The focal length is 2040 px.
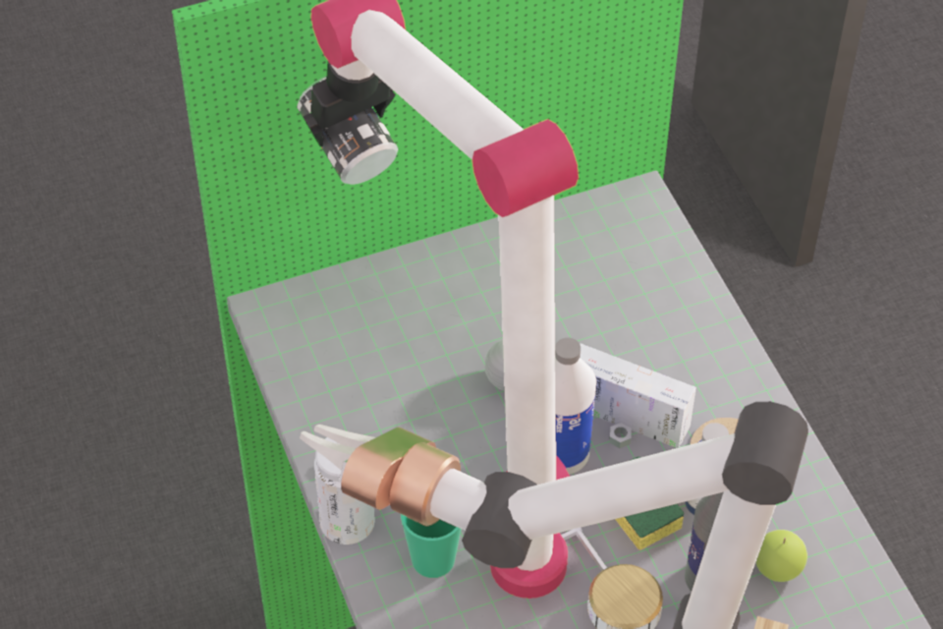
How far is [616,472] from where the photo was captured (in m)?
1.930

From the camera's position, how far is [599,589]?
92.18 inches

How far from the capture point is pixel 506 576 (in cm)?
235.3

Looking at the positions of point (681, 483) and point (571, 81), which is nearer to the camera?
point (681, 483)

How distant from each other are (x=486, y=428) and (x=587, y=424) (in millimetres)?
158

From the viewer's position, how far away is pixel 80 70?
4221 mm

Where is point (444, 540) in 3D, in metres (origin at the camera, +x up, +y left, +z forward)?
(-0.255, 0.031, 2.310)

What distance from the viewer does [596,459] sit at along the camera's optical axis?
2.494 m

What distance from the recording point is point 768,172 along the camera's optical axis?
3.885 meters

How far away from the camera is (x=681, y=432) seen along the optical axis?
8.132ft

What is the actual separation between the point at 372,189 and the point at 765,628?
0.745 metres

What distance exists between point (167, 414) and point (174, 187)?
548 mm

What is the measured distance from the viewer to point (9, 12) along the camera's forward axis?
432.6cm

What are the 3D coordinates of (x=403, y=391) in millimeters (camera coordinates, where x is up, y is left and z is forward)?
(-97, 85, 2556)

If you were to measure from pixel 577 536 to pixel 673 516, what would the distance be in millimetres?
116

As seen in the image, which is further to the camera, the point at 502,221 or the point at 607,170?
the point at 607,170

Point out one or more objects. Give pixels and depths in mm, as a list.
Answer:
- hex key [585, 545]: 2411 mm
- nut [620, 429]: 2513 mm

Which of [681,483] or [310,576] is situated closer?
[681,483]
